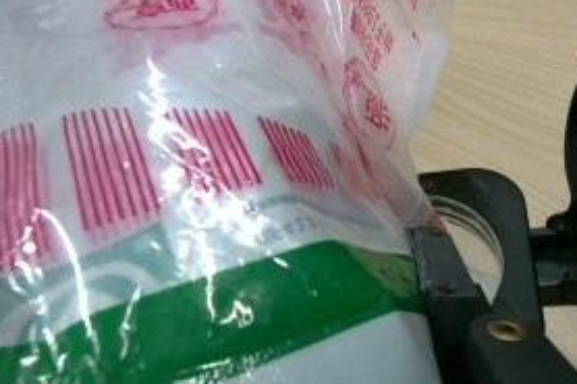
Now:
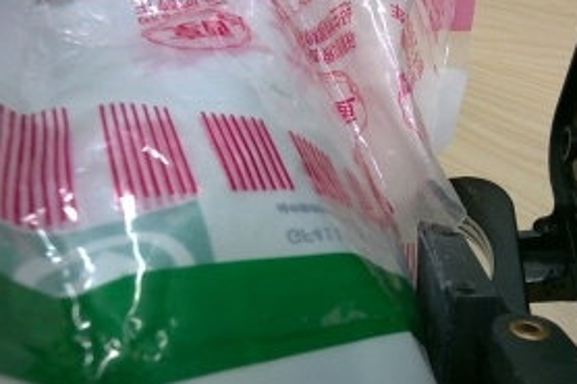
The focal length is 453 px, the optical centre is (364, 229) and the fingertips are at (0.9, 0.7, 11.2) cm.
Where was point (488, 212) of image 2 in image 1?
[497, 208]
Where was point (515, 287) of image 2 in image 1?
[528, 290]
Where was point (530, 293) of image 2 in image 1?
[543, 297]
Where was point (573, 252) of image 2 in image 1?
out of view
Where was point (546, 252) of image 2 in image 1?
[561, 251]
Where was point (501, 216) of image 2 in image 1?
[511, 212]
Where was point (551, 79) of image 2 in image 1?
[563, 61]
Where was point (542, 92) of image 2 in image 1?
[553, 74]
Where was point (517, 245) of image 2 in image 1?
[529, 244]
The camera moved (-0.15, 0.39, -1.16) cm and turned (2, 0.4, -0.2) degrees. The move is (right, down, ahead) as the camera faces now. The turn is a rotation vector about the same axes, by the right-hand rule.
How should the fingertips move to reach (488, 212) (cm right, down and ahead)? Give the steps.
Same point in image 1: (497, 208)
Lens distortion: small
Without the rotation = (497, 208) rotated by (-2, -0.4, 0.2) degrees = (493, 224)
Disparity in y = 224 - 212 = 12 px
Pixels from centre = 224 - 229 = -5 px
Depth = (focal length × move down - pixels from centre × move ahead) / disparity = (453 × 0.39 - (-5) × (-1.16)) / 12 = (176.67 - 5.8) / 12 = 170.87 / 12 = 14.2 cm
Right of the camera = (x - centre x) × depth / focal length = (488 - 364) × 14.2 / 453 = 3.9 cm
Down from the camera = (y - centre y) × depth / focal length = (212 - 229) × 14.2 / 453 = -0.5 cm
From the fingertips = (right, down, depth) - fingertips = (3.9, -0.5, 14.2) - (0.9, 0.7, 11.2) = (3.0, -1.2, 3.0) cm
Between the fingers? no
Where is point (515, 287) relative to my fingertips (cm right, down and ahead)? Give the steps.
Same point in image 1: (528, 290)
Lens distortion: small
Without the rotation = (528, 290) rotated by (-2, -0.4, 0.2) degrees = (525, 307)
Disparity in y = 307 - 287 = 20 px
Pixels from centre = 307 - 229 = 78 px
Depth = (focal length × move down - pixels from centre × move ahead) / disparity = (453 × 0.39 - 78 × (-1.16)) / 20 = (176.67 - (-90.48)) / 20 = 267.15 / 20 = 13.4 cm
Right of the camera = (x - centre x) × depth / focal length = (515 - 364) × 13.4 / 453 = 4.5 cm
Down from the camera = (y - centre y) × depth / focal length = (287 - 229) × 13.4 / 453 = 1.7 cm
From the fingertips = (right, down, depth) - fingertips = (4.5, 1.7, 13.4) - (0.9, 0.7, 11.2) = (3.6, 1.0, 2.2) cm
Between the fingers? no
